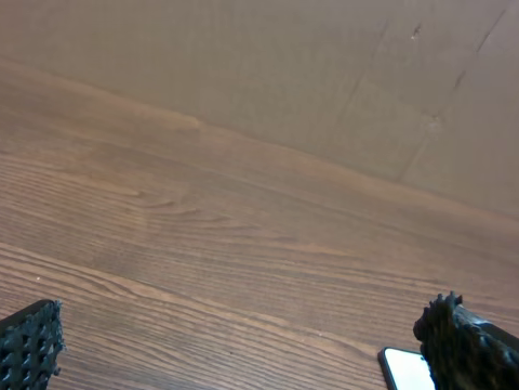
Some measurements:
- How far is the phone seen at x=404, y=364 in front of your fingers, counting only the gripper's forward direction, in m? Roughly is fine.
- 0.13 m.
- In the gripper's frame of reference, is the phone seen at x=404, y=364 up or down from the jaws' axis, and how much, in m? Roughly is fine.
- Down 0.18 m.
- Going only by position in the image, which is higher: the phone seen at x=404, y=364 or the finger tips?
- The finger tips.
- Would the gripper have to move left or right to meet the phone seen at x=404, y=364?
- Right.
